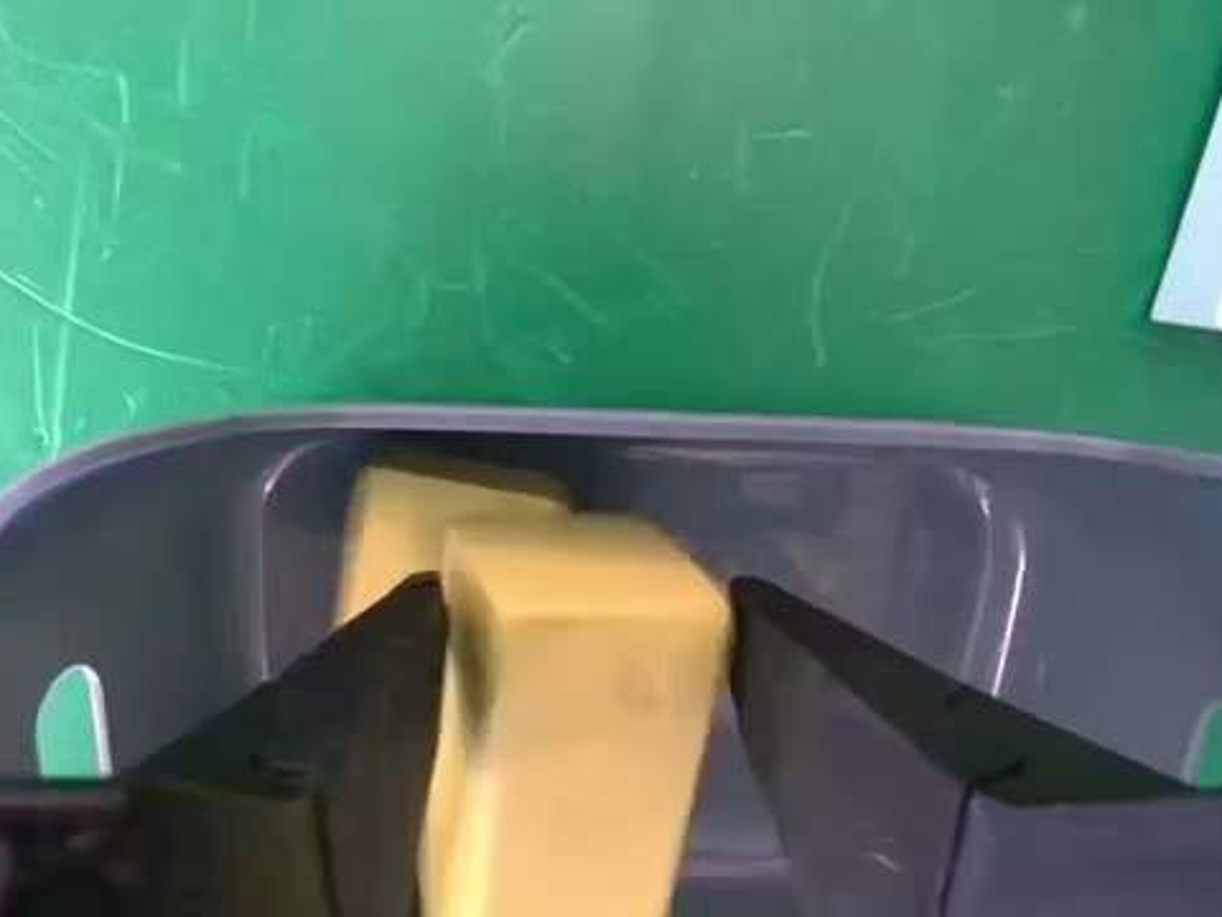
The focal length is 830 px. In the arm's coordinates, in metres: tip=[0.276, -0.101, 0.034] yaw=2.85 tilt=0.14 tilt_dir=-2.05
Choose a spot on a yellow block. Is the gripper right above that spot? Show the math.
Yellow block: pixel (594, 622)
Where the gripper would land: (590, 609)
Gap right in the picture: about -0.001 m
Gap up in the picture: about 0.005 m
Picture right, in the arm's axes = (cos(yaw), sin(yaw)) = (cos(2.85), sin(2.85)) = (-0.958, 0.287)
Picture up, in the arm's axes = (-sin(yaw), cos(yaw)) = (-0.287, -0.958)
Move = gap right * picture right + gap up * picture up = -0.001 * (-0.958, 0.287) + 0.005 * (-0.287, -0.958) = (0.000, -0.005) m
Target = tip + move = (0.276, -0.101) + (0.000, -0.005) = (0.276, -0.106) m
Length of the move = sqrt(0.000^2 + (-0.005)^2) = 0.005 m
Lined up (within 0.02 m)? 0.005 < 0.02, so yes
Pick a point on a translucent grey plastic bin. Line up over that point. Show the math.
Translucent grey plastic bin: pixel (1085, 569)
Where the gripper would land: (590, 609)
Gap right in the picture: about 0.088 m
Gap up in the picture: about -0.006 m (measured parallel to the ground, though from here the point appears above the landing spot)
Picture right, in the arm's axes = (cos(yaw), sin(yaw)) = (cos(2.85), sin(2.85)) = (-0.958, 0.287)
Picture up, in the arm's axes = (-sin(yaw), cos(yaw)) = (-0.287, -0.958)
Move = gap right * picture right + gap up * picture up = 0.088 * (-0.958, 0.287) + (-0.006) * (-0.287, -0.958) = (-0.083, 0.031) m
Target = tip + move = (0.276, -0.101) + (-0.083, 0.031) = (0.193, -0.070) m
Length of the move = sqrt((-0.083)^2 + 0.031^2) = 0.089 m
Lined up already (within 0.02 m)? 0.089 >= 0.02, so no
